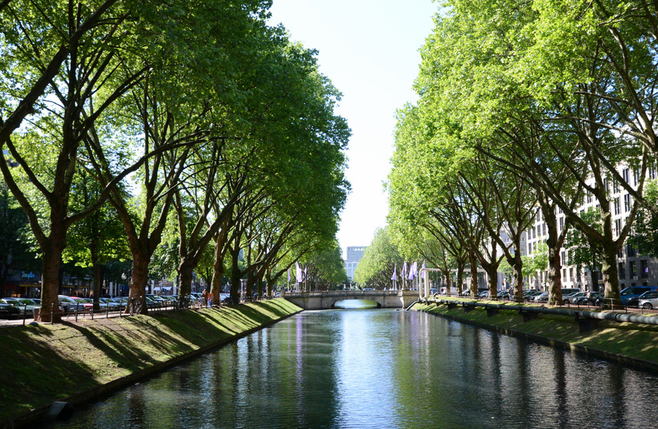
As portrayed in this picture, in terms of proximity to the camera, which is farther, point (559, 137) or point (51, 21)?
point (559, 137)

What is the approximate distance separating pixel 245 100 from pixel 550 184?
2093 cm

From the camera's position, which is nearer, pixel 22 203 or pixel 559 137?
pixel 22 203

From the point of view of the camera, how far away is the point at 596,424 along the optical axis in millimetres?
14817

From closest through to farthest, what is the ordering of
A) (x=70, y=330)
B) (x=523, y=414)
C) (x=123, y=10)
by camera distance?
(x=523, y=414) < (x=123, y=10) < (x=70, y=330)

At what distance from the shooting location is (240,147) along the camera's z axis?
33994mm

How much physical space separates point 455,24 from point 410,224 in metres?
35.5

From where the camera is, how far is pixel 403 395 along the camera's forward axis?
1959cm

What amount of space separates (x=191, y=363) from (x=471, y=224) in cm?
4719

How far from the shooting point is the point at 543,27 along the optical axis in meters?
21.2

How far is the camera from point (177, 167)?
1458 inches

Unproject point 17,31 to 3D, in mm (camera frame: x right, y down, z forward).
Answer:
(-11494, -6786, 25504)

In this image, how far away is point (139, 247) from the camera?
3495 centimetres

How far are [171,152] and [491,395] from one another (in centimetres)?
2325

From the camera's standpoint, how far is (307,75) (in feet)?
127

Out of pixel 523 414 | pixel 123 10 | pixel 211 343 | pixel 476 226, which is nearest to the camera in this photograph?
pixel 523 414

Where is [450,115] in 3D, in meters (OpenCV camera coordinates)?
(5.87, -4.72, 31.53)

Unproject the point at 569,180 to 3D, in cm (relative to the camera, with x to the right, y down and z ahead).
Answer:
(1729, -245, 4668)

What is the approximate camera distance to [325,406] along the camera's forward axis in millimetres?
18146

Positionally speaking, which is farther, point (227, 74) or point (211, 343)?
point (211, 343)

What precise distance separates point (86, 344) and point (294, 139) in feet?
48.5

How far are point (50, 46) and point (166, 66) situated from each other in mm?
7858

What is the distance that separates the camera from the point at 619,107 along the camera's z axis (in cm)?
2878
